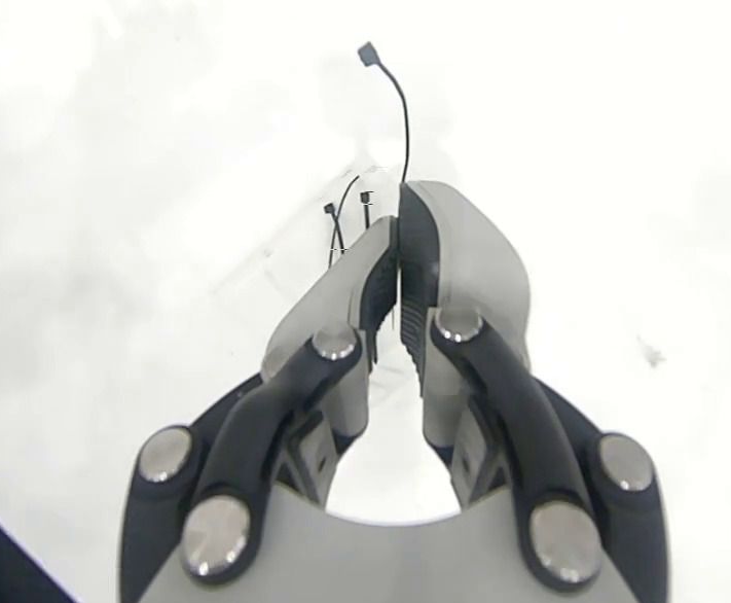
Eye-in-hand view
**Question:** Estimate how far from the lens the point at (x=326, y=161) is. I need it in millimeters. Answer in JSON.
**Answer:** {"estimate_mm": 226}

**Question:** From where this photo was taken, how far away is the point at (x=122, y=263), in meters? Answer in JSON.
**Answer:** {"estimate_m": 0.270}

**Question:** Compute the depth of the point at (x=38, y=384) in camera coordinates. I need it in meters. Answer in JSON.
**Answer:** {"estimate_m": 0.314}

